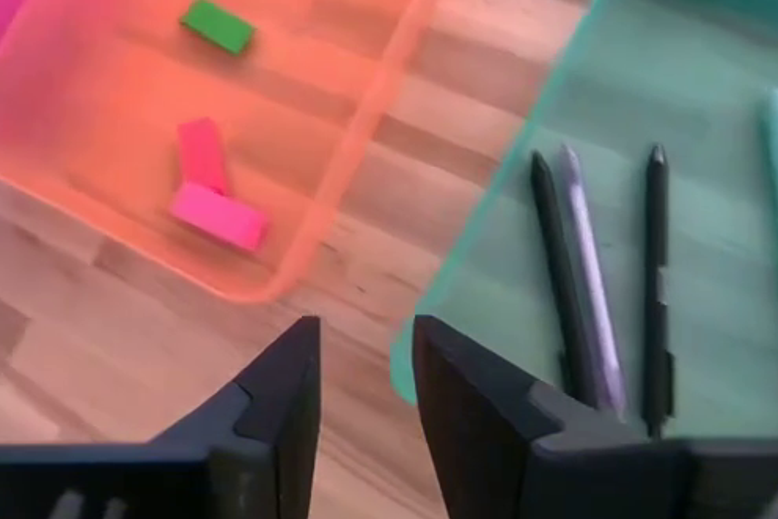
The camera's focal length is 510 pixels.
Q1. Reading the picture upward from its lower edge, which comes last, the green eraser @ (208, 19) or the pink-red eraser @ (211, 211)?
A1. the green eraser

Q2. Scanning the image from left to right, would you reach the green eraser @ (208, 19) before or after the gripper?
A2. before

